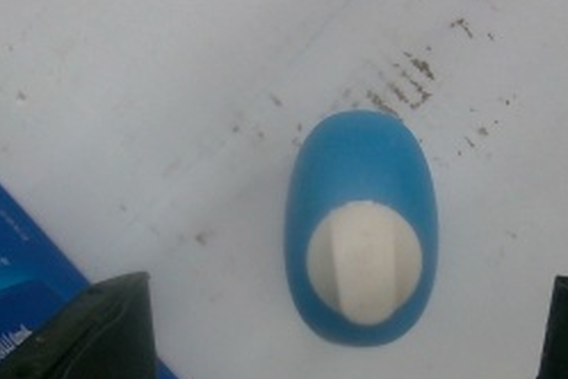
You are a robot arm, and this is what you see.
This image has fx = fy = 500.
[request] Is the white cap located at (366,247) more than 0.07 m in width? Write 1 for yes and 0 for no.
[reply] 0
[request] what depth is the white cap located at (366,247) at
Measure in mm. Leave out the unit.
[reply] 133
